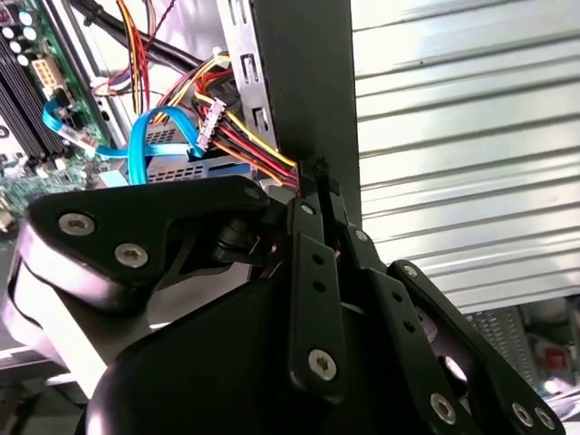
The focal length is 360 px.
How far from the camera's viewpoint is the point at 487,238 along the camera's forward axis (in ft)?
1.48

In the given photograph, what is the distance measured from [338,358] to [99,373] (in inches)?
1.72

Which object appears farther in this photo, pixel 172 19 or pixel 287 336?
pixel 172 19

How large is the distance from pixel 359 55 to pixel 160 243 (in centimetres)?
28.6

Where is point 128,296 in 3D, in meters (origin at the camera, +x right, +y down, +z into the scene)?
(-0.030, 0.015, 0.067)

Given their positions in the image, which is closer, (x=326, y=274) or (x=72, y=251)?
(x=72, y=251)

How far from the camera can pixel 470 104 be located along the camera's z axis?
343 mm

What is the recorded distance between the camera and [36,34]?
0.850 feet

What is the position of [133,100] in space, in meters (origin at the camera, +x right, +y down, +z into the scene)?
(-0.106, -0.079, 0.243)

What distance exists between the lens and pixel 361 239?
0.12m

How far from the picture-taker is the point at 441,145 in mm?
367

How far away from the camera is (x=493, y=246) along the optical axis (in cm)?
45.9

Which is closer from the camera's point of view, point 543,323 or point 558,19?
point 558,19

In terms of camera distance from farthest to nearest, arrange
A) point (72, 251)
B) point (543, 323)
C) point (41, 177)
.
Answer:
point (543, 323)
point (41, 177)
point (72, 251)

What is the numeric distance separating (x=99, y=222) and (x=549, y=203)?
49.7 cm

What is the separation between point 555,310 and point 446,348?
0.70 m

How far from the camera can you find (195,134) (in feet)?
0.71

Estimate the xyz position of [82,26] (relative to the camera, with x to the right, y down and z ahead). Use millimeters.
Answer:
(-157, -143, 269)

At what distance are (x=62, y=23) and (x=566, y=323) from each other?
2.779 feet

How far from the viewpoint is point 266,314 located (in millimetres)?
80

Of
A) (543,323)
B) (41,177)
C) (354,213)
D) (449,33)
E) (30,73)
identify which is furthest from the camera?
(543,323)

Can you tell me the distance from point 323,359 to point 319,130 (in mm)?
112

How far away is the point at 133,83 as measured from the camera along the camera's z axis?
0.23 m
